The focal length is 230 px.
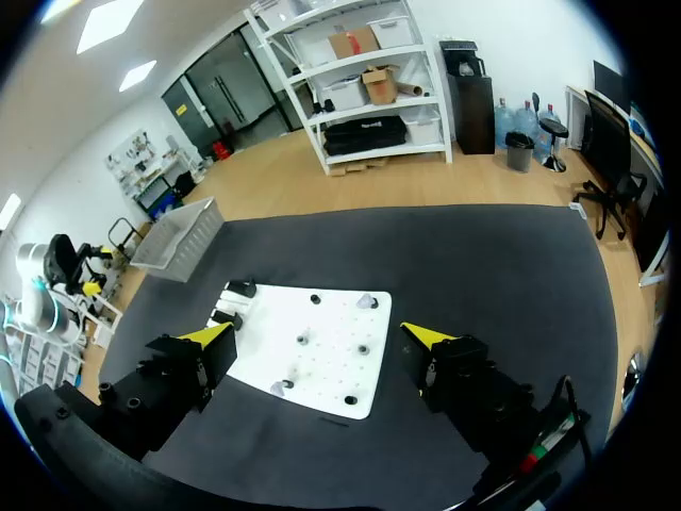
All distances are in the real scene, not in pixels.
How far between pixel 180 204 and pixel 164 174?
957 millimetres

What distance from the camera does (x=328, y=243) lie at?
0.384 metres

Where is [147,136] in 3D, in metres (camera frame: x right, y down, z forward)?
(-3.521, -2.214, 2.998)

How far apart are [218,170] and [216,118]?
1.116m

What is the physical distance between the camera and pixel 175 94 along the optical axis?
3.018 m

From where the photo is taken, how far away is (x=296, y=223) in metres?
0.457

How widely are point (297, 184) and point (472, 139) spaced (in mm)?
1716

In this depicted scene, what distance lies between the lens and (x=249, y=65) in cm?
265.9

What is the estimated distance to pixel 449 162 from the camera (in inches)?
62.28

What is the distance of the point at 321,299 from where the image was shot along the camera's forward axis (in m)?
0.307

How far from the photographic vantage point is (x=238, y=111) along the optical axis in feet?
11.181

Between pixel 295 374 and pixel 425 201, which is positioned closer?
pixel 295 374

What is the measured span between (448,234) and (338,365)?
0.788 feet

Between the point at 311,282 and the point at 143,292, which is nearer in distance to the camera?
the point at 311,282

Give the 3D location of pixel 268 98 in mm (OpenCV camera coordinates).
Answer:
(-979, -2597, 3188)

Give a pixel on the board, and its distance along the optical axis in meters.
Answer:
(320, 357), 0.251 meters

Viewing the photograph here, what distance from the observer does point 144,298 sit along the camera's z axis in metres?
0.509

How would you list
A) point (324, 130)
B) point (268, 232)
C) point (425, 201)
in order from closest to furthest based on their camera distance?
point (268, 232) < point (425, 201) < point (324, 130)
